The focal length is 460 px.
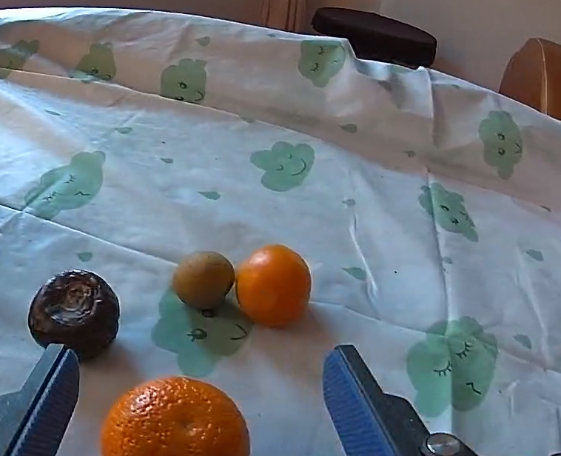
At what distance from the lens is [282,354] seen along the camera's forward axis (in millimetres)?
190

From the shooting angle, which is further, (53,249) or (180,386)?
(53,249)

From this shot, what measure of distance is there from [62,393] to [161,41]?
0.37 metres

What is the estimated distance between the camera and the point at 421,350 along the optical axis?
202 mm

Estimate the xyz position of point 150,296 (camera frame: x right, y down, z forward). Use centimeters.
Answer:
(-5.9, 3.2, 20.2)

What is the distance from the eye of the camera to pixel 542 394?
7.60 inches

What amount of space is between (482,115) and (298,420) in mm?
322

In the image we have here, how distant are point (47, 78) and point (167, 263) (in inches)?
10.58

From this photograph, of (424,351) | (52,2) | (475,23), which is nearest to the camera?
(424,351)

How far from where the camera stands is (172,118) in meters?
0.35

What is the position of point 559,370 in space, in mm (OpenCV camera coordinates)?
(158, 76, 209)

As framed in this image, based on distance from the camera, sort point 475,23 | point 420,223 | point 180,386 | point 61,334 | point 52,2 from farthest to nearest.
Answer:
point 475,23 → point 52,2 → point 420,223 → point 61,334 → point 180,386

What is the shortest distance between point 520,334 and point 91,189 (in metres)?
0.27

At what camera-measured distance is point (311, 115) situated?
371 millimetres

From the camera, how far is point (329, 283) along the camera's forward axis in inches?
9.06

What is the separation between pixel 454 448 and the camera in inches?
2.97

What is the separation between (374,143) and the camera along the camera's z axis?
1.197 feet

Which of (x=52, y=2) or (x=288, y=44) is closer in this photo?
(x=288, y=44)

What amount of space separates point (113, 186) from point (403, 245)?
180 millimetres

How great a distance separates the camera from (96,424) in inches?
5.72

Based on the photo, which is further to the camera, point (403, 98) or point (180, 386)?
point (403, 98)

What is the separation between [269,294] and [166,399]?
0.07m

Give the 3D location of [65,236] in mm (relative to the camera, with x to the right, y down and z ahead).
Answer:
(-113, 4, 221)
